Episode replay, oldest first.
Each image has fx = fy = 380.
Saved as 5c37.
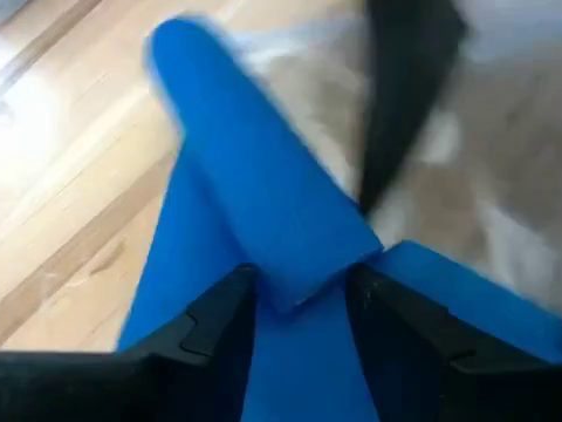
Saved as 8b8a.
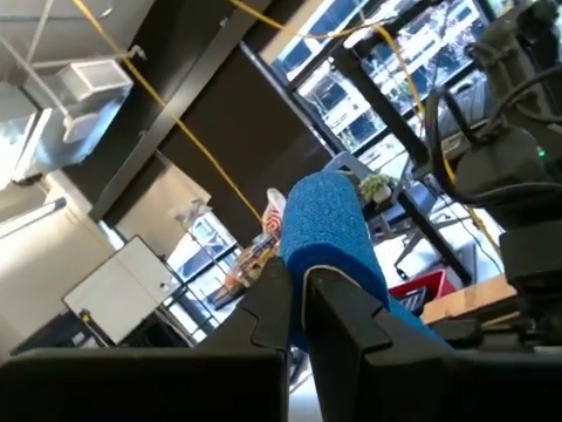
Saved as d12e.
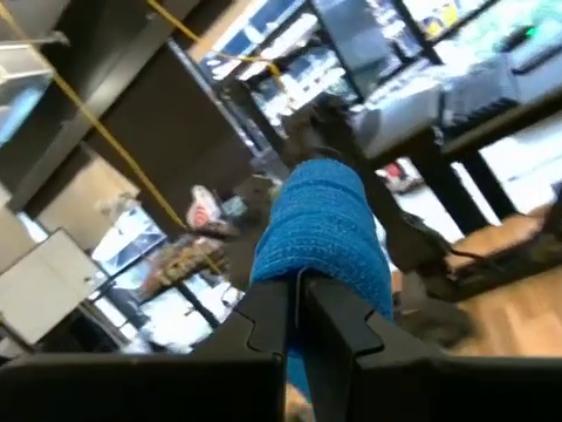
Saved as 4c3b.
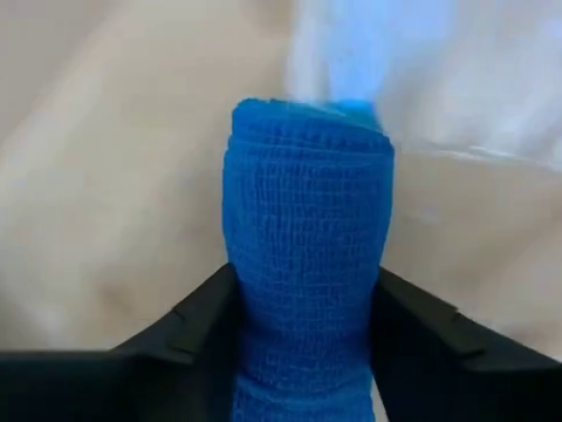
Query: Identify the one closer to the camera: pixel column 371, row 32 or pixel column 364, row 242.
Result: pixel column 364, row 242
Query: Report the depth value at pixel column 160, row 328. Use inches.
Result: 2.6
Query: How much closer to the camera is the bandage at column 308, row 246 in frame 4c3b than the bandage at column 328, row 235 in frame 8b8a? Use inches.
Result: 1.0
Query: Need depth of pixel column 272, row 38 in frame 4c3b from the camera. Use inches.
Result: 4.6
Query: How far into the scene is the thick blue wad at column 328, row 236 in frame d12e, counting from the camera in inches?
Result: 4.1
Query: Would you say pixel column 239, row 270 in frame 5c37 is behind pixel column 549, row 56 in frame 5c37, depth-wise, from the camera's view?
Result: no
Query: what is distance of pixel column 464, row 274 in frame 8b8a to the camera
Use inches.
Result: 93.8
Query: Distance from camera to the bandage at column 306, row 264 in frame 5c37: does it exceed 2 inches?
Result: yes
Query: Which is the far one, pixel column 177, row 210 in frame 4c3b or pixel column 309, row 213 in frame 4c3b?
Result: pixel column 177, row 210 in frame 4c3b
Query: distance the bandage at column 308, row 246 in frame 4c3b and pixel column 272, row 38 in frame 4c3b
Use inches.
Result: 2.8
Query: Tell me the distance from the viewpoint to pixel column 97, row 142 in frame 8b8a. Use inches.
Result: 161.3
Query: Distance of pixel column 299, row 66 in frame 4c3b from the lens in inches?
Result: 4.7
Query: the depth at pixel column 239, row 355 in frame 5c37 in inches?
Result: 3.1
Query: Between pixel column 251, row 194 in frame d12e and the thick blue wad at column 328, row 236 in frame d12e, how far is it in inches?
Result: 99.6
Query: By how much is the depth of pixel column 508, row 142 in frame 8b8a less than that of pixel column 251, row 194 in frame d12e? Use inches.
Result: 90.9
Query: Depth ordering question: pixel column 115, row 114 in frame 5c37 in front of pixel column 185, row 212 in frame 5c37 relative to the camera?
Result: no
